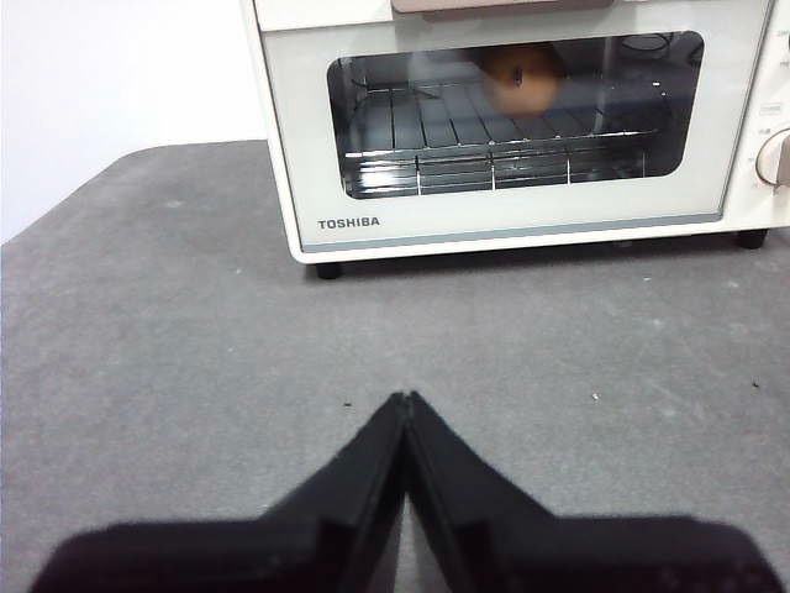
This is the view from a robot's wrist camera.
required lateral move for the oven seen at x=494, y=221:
Right.
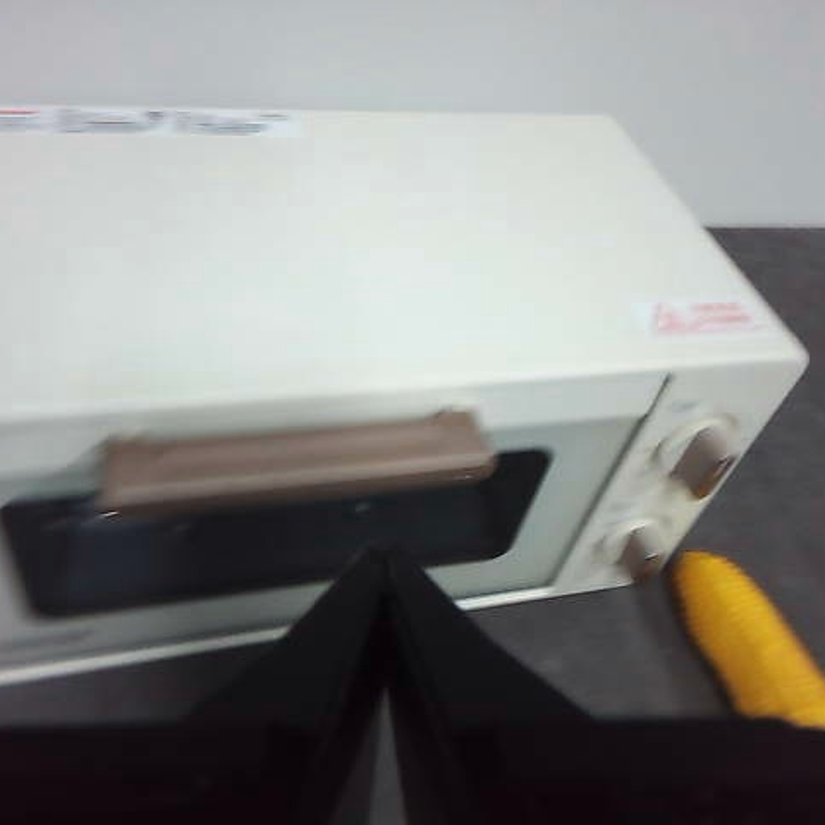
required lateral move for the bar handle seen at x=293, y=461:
Left.
